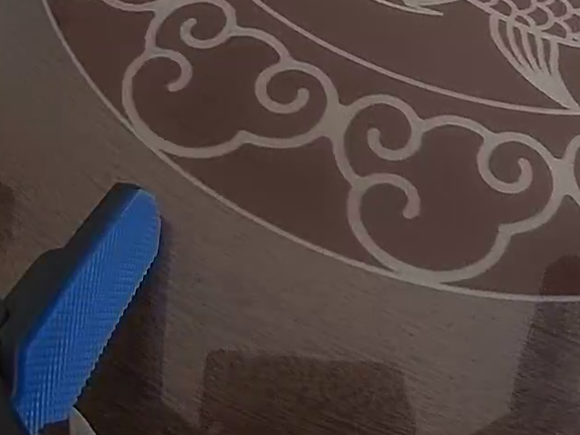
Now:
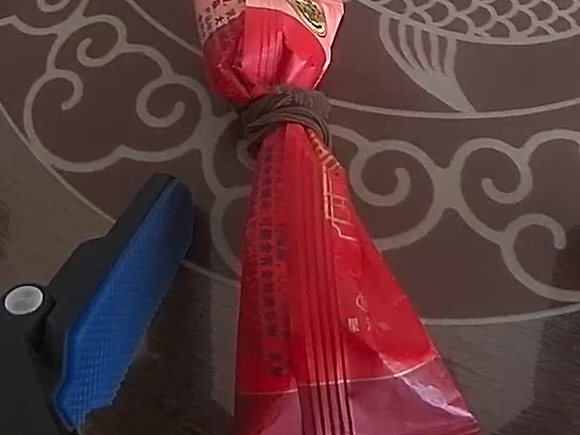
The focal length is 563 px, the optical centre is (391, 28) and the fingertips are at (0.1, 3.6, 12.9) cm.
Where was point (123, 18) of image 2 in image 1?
[230, 0]
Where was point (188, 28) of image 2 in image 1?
[302, 15]
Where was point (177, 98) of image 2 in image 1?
[299, 84]
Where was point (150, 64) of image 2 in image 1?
[266, 49]
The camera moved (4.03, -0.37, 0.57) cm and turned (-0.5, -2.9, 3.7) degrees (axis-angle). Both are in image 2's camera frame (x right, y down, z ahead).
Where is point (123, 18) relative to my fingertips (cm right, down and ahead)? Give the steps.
Match in image 1: (230, 0)
Lens distortion: too large to triangulate
Depth by eye ≈ 15.2 cm
Right of the camera ≈ -7.9 cm
Down from the camera ≈ -0.3 cm
From the fingertips = (right, down, depth) − fingertips = (-7.9, -0.3, 15.2) − (0.1, 3.6, 12.9) = (-8.0, -3.9, 2.3) cm
If I closed now, would that point be between the fingertips? no
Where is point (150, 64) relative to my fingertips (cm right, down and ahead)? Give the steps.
Match in image 1: (266, 49)
Lens distortion: too large to triangulate
Depth by eye ≈ 14.3 cm
Right of the camera ≈ -6.6 cm
Down from the camera ≈ 1.0 cm
From the fingertips = (right, down, depth) − fingertips = (-6.6, 1.0, 14.3) − (0.1, 3.6, 12.9) = (-6.7, -2.6, 1.4) cm
If I closed now, would that point be between the fingertips? no
